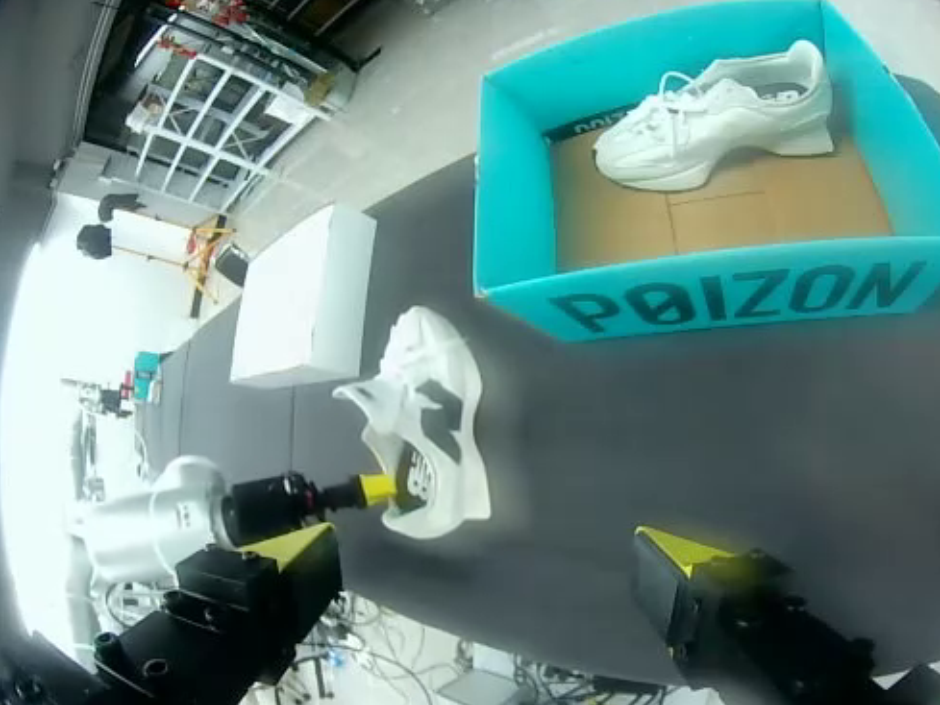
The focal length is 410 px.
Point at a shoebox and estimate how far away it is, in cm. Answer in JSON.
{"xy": [800, 229], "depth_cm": 29.3}
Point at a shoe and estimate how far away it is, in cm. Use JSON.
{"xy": [420, 406], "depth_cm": 44.5}
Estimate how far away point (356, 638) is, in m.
1.69
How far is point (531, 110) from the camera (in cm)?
41.3
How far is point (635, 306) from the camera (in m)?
0.31
